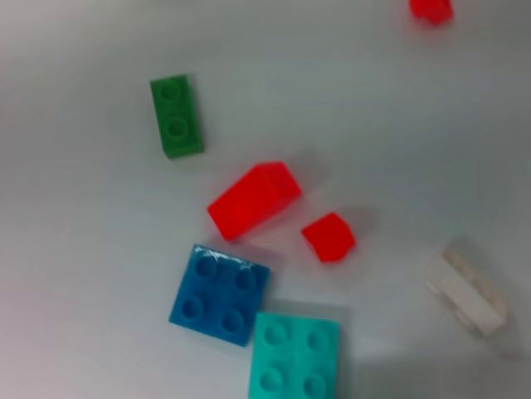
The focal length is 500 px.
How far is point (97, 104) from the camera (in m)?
0.222
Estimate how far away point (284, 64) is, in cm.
22.1
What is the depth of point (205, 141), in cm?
21.6
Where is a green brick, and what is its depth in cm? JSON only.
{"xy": [181, 140], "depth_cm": 20.7}
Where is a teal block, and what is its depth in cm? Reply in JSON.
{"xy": [295, 348], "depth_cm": 18.7}
